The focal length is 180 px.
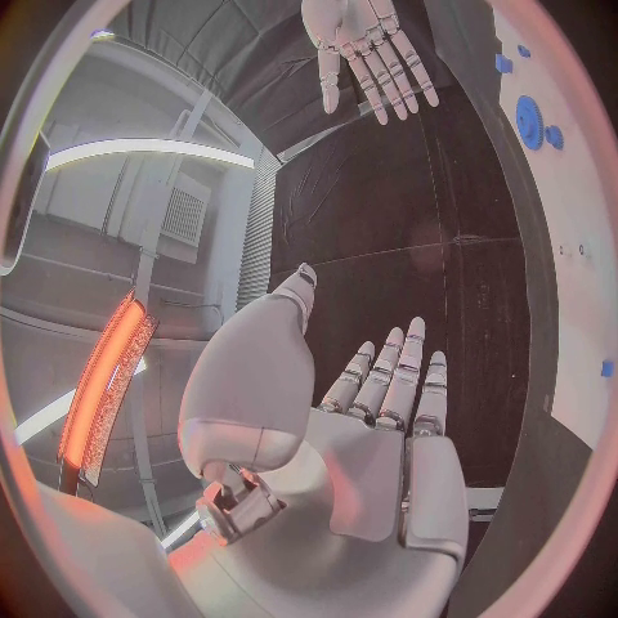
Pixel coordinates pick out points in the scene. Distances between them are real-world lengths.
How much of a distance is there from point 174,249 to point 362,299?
1.960 m

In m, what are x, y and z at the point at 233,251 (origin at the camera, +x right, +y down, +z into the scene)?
(-0.800, -0.492, 1.652)

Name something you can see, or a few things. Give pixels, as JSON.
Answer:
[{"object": "blue disc", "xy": [531, 122]}]

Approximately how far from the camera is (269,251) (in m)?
1.322

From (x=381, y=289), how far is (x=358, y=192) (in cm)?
42.0

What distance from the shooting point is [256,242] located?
147.3 cm

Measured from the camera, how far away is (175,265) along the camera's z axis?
1.566 m

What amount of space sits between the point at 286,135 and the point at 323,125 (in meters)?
0.295

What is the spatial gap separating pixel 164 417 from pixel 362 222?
2164mm

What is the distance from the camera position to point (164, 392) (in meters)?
1.319

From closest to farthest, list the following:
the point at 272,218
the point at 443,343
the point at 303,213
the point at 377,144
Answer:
the point at 443,343
the point at 377,144
the point at 303,213
the point at 272,218

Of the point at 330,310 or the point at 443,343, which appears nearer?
the point at 443,343

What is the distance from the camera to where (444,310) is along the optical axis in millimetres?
538

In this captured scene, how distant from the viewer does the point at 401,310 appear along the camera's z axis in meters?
0.640

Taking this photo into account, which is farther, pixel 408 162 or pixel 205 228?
pixel 205 228

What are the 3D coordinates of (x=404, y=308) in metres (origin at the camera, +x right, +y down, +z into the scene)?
(0.369, -0.010, 0.632)

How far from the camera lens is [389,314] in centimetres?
66.7

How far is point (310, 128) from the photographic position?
3.199 ft
